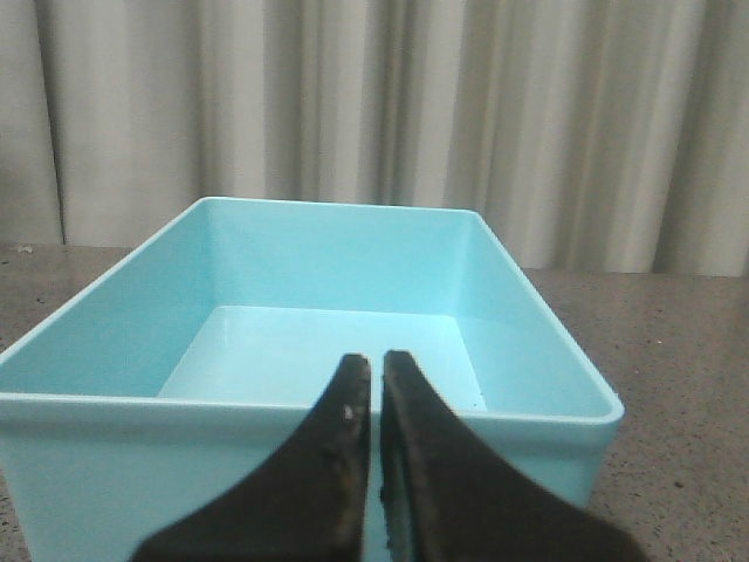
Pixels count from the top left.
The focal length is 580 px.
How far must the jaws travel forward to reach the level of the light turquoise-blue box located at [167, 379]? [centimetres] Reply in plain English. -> The approach-axis offset between the TCP and the light turquoise-blue box located at [167, 379] is 24.9 centimetres.
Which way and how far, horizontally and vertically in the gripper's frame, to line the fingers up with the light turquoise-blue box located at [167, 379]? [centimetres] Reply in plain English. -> The sideways and vertical offset from the gripper's axis to the light turquoise-blue box located at [167, 379] is 13.9 centimetres left and 14.7 centimetres down.
